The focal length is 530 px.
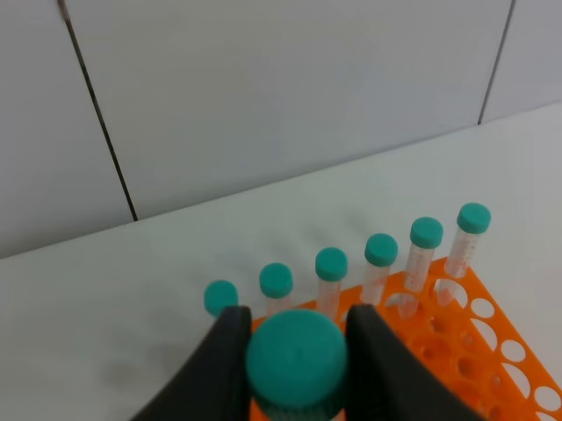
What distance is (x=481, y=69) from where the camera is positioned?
550 millimetres

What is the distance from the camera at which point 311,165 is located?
54.9cm

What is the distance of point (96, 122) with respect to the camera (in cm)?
43.2

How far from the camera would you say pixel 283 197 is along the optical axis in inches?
20.28

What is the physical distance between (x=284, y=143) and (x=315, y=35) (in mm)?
104

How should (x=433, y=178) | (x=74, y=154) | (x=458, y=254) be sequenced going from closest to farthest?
(x=458, y=254)
(x=74, y=154)
(x=433, y=178)

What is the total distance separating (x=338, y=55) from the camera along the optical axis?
470 millimetres

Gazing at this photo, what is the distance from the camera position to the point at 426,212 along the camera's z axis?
50.3 centimetres

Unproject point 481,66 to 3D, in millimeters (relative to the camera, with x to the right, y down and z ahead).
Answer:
(202, -150, 548)

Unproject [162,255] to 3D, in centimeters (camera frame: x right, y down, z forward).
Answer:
(-10.6, 3.7, 47.0)

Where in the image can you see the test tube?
(294,367)

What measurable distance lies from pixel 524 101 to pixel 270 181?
306mm

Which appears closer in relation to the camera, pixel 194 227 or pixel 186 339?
pixel 186 339

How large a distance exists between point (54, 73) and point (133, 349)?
213 millimetres

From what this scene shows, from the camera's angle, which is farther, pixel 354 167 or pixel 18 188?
pixel 354 167

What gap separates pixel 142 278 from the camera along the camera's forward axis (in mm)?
453

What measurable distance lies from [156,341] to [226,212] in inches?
5.56

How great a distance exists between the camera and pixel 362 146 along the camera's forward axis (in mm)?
558
